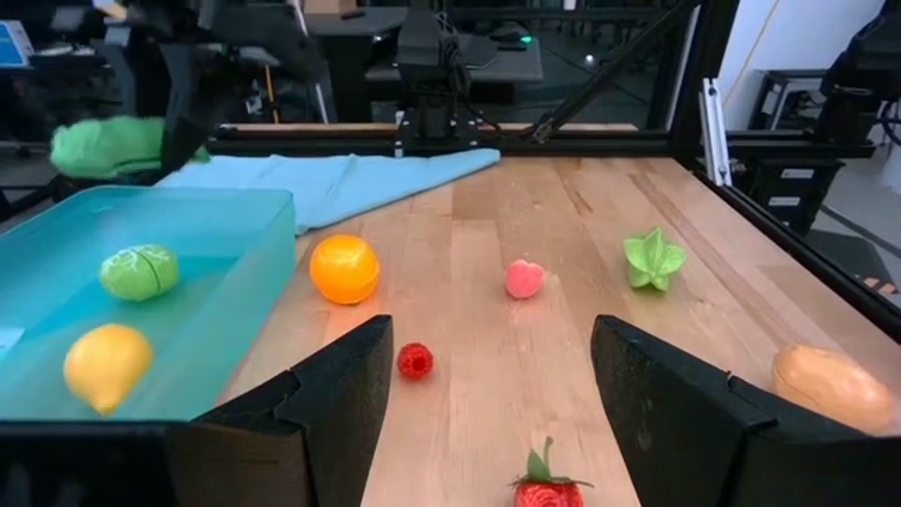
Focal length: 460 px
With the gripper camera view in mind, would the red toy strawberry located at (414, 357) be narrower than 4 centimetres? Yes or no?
Yes
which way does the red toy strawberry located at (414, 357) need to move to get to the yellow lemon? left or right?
Left
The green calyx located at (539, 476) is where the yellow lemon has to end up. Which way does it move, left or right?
Right
